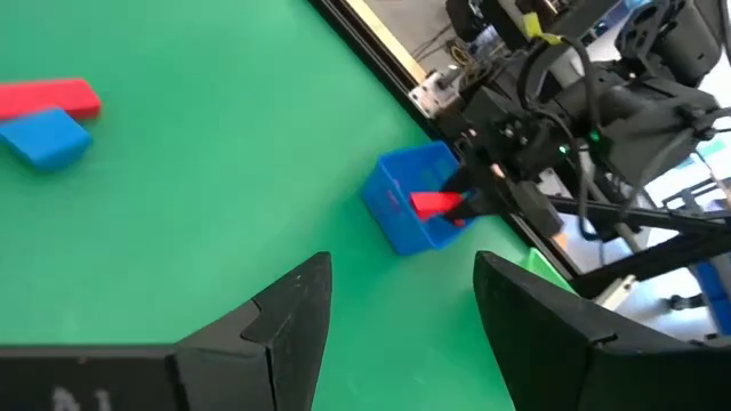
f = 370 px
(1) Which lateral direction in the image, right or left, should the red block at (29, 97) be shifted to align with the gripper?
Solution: right
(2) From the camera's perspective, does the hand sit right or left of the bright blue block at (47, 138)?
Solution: right
